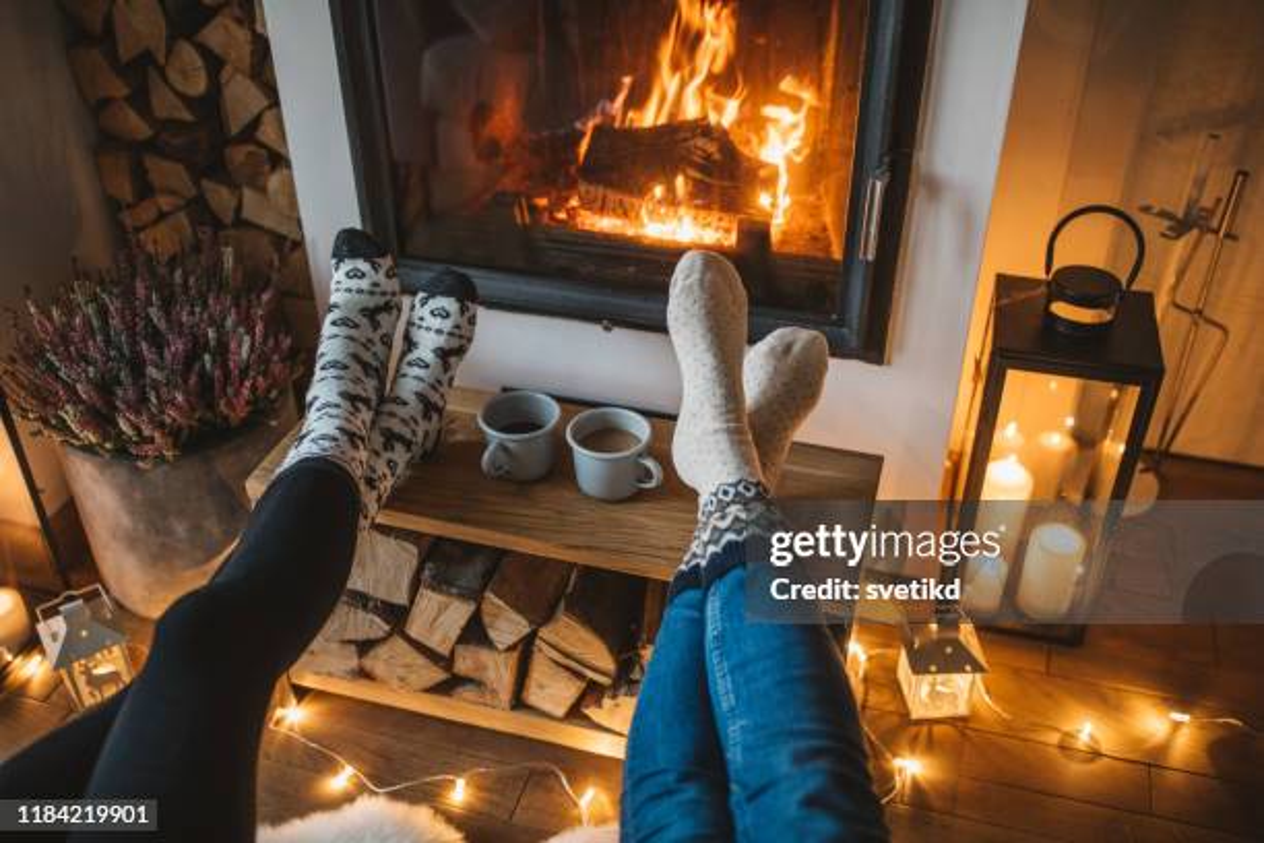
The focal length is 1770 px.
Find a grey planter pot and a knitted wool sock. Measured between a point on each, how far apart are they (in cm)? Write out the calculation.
Grey planter pot: pixel (168, 513), depth ≈ 212.1 cm
Knitted wool sock: pixel (713, 418), depth ≈ 181.1 cm
Gap across the image ≈ 65.0 cm
Depth gap = 212.1 − 181.1 = 31.0 cm
Straight-line distance = √(gap across the image² + depth gap²) = √(65.0² + 31.0²) = 72.0 cm
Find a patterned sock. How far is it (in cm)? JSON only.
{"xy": [350, 356], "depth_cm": 195.6}
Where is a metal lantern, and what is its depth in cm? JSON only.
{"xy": [1054, 459], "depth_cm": 213.9}
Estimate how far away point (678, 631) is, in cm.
166.7
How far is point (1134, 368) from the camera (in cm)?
191.7
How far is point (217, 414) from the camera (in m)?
2.075
